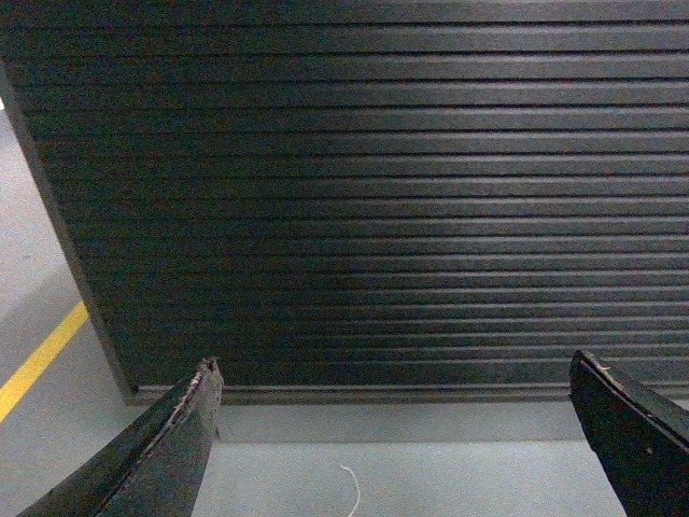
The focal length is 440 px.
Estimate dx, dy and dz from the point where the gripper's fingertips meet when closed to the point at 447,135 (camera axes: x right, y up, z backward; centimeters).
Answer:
(8.0, 14.9, -31.4)

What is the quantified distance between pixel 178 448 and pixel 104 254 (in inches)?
19.01

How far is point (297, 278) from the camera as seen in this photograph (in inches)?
19.62

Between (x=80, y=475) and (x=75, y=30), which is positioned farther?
(x=75, y=30)

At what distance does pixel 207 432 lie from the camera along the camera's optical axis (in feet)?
0.301

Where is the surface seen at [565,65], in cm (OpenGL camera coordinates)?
(19.0, 18.2, -38.8)

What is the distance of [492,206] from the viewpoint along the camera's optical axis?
1.482 ft

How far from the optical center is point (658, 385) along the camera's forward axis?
22.87 inches

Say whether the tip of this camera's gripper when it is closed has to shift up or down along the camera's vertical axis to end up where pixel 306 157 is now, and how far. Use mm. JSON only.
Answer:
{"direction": "up", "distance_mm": 130}

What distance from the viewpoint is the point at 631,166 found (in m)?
0.436

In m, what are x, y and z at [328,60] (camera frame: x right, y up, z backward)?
(-0.023, 0.182, -0.381)

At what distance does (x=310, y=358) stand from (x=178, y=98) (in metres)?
0.336

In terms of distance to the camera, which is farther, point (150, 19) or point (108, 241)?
point (108, 241)

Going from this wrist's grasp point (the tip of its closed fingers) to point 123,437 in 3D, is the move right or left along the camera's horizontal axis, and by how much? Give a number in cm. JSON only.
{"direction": "left", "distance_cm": 4.9}

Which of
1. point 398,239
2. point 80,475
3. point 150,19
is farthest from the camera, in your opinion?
point 398,239

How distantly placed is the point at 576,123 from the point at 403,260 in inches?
8.52

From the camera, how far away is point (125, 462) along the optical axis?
69mm

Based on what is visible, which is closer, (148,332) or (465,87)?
(465,87)

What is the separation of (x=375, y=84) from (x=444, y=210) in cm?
14.4

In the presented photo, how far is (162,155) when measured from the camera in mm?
429

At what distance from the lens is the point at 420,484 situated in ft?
2.058

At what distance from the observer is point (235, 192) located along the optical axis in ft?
1.459

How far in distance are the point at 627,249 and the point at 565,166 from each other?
0.134 m

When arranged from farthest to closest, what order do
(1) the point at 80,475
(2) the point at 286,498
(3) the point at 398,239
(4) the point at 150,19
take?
(2) the point at 286,498, (3) the point at 398,239, (4) the point at 150,19, (1) the point at 80,475

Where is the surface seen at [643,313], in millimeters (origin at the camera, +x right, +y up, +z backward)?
(356, -59, -532)

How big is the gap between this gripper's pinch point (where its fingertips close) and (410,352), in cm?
47.3

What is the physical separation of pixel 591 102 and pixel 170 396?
1.458ft
